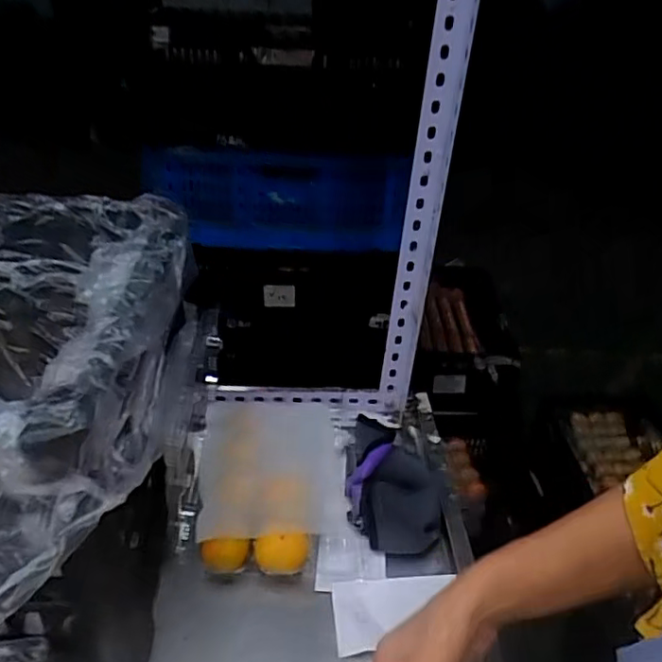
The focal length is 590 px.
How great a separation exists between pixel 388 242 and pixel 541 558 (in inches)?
32.24

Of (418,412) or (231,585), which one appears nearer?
(231,585)

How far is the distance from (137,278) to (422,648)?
1.141 feet

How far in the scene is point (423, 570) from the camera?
0.58 m

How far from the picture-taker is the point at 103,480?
369 mm

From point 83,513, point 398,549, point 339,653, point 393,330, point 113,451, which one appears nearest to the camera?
point 83,513

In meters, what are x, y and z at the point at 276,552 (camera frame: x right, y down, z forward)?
(-0.052, 0.210, 0.557)

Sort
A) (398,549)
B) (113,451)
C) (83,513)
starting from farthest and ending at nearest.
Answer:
(398,549) → (113,451) → (83,513)

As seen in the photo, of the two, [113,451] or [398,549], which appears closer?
[113,451]

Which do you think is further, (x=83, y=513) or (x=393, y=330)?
(x=393, y=330)

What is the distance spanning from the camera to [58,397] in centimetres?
33.8

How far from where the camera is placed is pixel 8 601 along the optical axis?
0.35 metres

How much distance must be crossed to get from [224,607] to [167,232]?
1.132ft

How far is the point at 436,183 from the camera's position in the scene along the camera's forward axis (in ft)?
1.95

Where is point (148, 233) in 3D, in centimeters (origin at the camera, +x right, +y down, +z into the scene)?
(-15.7, -8.4, 50.6)

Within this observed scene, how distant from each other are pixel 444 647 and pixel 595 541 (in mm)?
131

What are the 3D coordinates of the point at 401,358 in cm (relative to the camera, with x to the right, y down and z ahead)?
(8.6, 3.4, 71.7)

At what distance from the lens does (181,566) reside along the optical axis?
54.7 cm

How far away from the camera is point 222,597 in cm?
54.6

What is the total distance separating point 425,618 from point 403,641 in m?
0.02

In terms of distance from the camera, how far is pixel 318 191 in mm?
1117

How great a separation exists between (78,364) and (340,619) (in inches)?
13.26

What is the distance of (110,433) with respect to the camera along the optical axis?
412 mm
